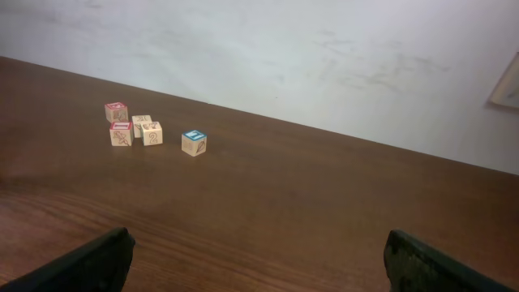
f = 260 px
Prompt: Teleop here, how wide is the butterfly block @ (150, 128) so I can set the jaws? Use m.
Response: 0.032 m.

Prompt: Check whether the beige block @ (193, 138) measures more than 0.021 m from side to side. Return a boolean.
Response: True

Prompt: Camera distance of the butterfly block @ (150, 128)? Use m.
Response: 0.442 m.

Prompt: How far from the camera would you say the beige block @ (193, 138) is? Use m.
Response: 0.435 m.

